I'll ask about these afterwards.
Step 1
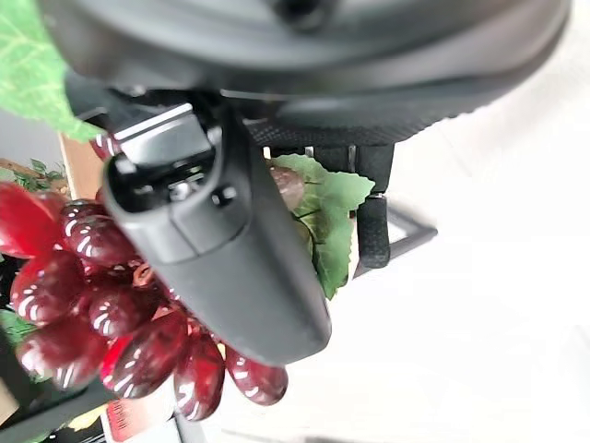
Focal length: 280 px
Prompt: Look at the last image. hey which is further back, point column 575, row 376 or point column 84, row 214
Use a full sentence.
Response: Of point column 575, row 376 and point column 84, row 214, the one farther from the camera is point column 575, row 376.

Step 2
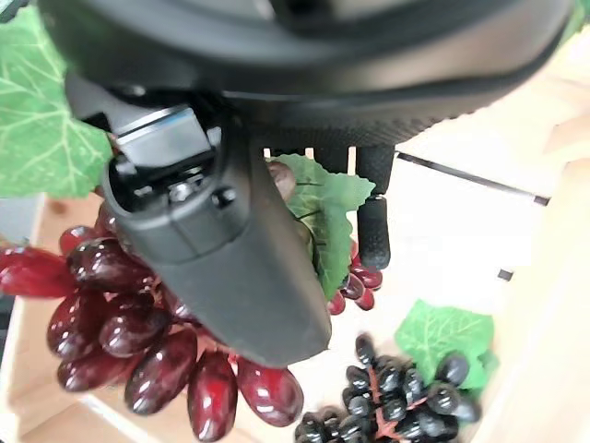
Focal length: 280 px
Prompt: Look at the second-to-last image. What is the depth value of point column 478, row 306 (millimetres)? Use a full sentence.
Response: Point column 478, row 306 lies at roughly 584 mm from the camera.

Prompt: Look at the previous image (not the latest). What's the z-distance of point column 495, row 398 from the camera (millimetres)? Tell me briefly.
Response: Point column 495, row 398 sits 598 mm from the camera.

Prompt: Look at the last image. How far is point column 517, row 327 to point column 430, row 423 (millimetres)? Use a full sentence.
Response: Measured point to point, point column 517, row 327 and point column 430, row 423 are 98 mm apart.

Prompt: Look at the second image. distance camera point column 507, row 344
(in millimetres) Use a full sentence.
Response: The camera is separated from point column 507, row 344 by 212 mm.

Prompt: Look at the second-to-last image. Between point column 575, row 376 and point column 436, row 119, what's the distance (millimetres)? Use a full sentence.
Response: Point column 575, row 376 and point column 436, row 119 are 690 mm apart.

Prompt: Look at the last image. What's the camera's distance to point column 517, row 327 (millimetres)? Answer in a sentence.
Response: The distance from the camera to point column 517, row 327 comes out to 209 mm.

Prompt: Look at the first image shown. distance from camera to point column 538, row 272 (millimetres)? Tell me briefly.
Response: The depth of point column 538, row 272 is 491 mm.

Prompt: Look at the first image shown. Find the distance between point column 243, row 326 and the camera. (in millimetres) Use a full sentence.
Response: The estimated depth of point column 243, row 326 from the camera is 69 mm.

